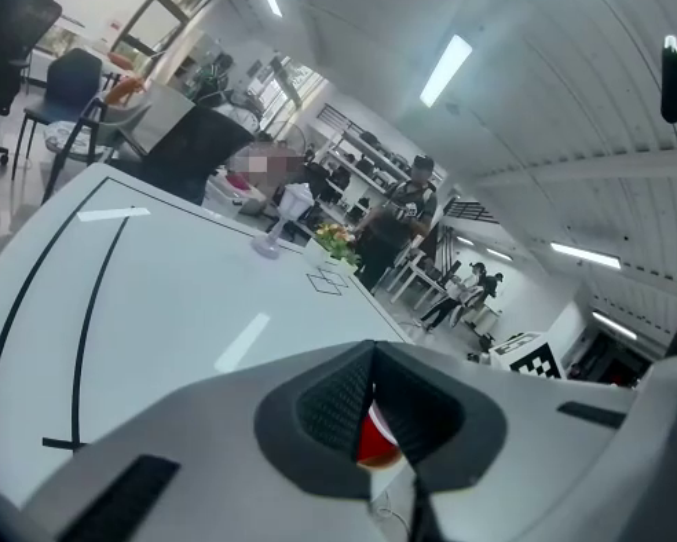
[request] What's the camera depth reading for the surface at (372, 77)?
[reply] around 7.9 ft
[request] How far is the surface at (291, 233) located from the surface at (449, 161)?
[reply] around 10.2 ft
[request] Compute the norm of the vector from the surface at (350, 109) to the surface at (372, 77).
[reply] around 3.9 ft
